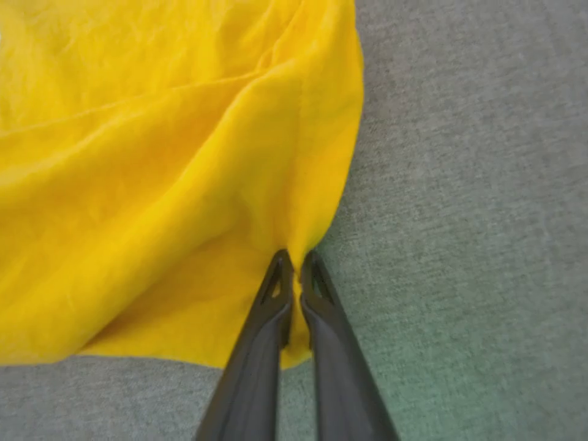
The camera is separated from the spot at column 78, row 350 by 0.093 m.
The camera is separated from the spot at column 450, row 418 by 0.093 m.
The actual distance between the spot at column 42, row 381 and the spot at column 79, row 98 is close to 0.104 m.
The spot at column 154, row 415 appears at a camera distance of 0.101 m.
